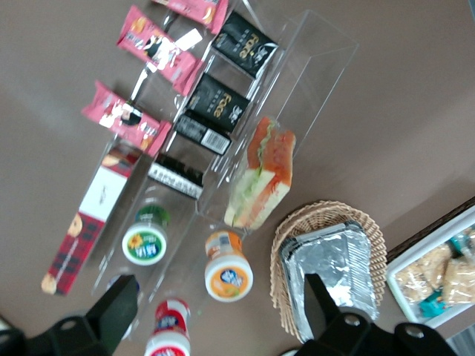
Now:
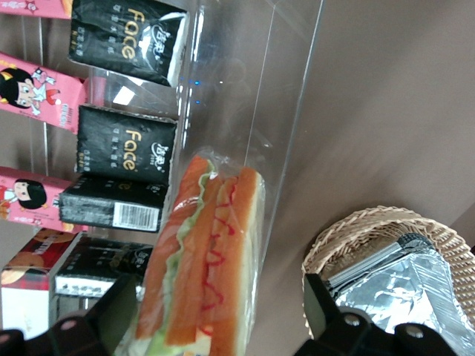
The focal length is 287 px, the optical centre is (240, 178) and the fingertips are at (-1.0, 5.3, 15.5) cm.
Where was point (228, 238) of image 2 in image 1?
[283, 151]
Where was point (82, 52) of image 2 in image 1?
[220, 45]
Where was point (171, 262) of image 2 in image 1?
[259, 151]
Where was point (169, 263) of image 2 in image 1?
[258, 151]
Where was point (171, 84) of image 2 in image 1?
[256, 78]
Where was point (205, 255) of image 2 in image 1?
[273, 154]
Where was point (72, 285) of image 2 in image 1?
[159, 172]
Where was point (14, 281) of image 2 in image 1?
[110, 165]
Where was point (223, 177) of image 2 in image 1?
[278, 130]
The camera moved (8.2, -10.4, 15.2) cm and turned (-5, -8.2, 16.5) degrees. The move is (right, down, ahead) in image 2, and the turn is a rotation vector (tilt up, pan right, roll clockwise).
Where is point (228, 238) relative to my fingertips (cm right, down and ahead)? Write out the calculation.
Same point in image 1: (283, 151)
Lens distortion: small
With the camera's turn undone = (283, 151) rotated by (5, 8.2, -16.5) degrees = (313, 107)
Parallax in y = 107 - 238 = -131 px
Pixels from centre = 107 - 178 = -71 px
Depth = (focal length * move down - pixels from centre * move ahead) / parallax = (287 * (-10.4) - (-71) * 15.2) / (-131) = (-2984.8 - (-1079.2)) / (-131) = -1905.6 / (-131) = 14.5 cm
Right of the camera = (x - centre x) * depth / focal length = (228 - 240) * 14.5 / 287 = -0.6 cm
Down from the camera = (y - centre y) * depth / focal length = (238 - 178) * 14.5 / 287 = 3.0 cm
From the fingertips = (right, down, depth) - fingertips = (-0.6, 3.0, 14.5) - (-1.0, 5.3, 15.5) = (0.4, -2.3, -1.0) cm
Is that point where the fingertips would close? no
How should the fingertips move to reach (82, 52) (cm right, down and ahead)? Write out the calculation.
Same point in image 1: (220, 45)
Lens distortion: small
With the camera's turn undone = (220, 45) rotated by (5, 8.2, -16.5) degrees = (219, 21)
Parallax in x = 219 - 82 = 137 px
Pixels from centre = 219 - 240 = -21 px
Depth = (focal length * move right - pixels from centre * move ahead) / parallax = (287 * 8.2 - (-21) * 15.2) / 137 = (2353.4 - (-319.2)) / 137 = 2672.6 / 137 = 19.5 cm
Right of the camera ≈ -10.9 cm
Down from the camera ≈ -8.7 cm
From the fingertips = (right, down, depth) - fingertips = (-10.9, -8.7, 19.5) - (-1.0, 5.3, 15.5) = (-9.9, -14.0, 4.0) cm
Is that point where the fingertips would close? no
